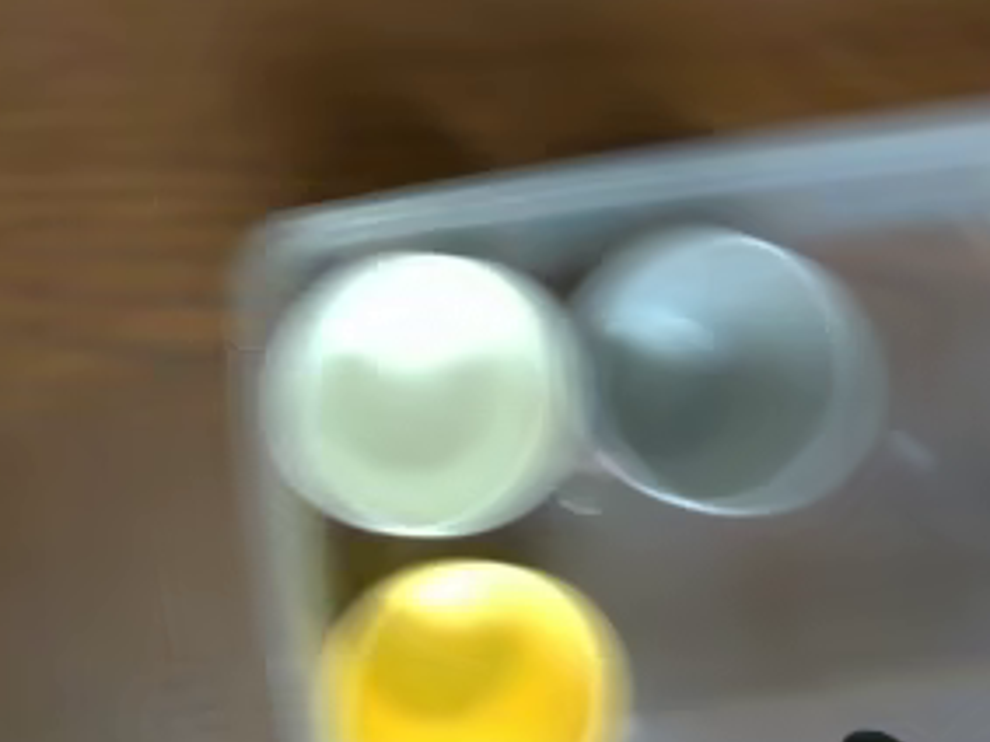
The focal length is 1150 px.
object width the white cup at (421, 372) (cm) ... 9
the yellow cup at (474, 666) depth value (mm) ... 321
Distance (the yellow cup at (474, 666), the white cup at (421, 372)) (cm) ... 8
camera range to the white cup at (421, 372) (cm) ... 32
